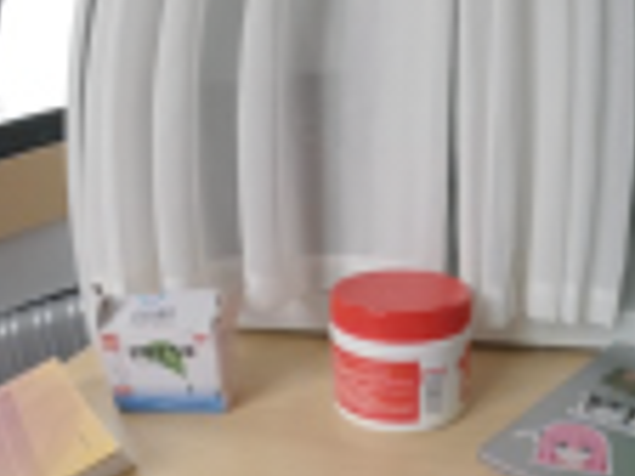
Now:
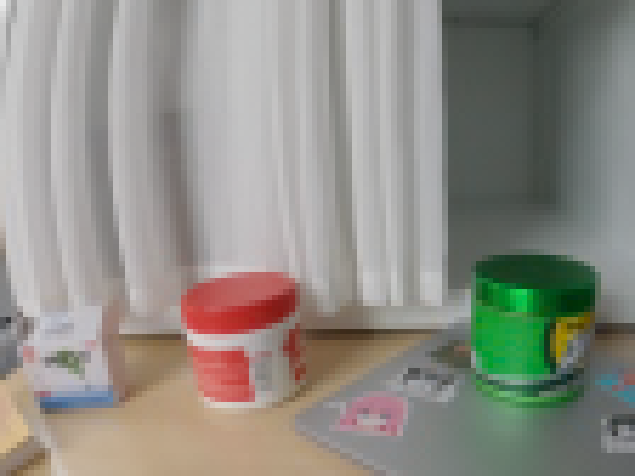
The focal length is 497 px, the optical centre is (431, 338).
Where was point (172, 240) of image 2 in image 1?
[302, 223]
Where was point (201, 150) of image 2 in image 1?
[346, 123]
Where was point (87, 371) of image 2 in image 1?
[190, 369]
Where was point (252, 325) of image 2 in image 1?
[427, 336]
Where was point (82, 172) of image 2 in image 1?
[193, 130]
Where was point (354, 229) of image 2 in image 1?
[530, 234]
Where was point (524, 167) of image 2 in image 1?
hidden
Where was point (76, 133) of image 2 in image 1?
[190, 82]
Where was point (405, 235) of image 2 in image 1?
[586, 247]
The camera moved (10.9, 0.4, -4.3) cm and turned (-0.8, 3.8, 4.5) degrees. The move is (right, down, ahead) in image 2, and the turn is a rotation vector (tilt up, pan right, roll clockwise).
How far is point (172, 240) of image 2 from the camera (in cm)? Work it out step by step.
Match in image 1: (302, 223)
Lens distortion: too large to triangulate
Depth by eye ≈ 42.2 cm
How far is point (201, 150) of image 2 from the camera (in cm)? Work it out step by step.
Match in image 1: (346, 123)
Lens distortion: too large to triangulate
Depth by eye ≈ 40.8 cm
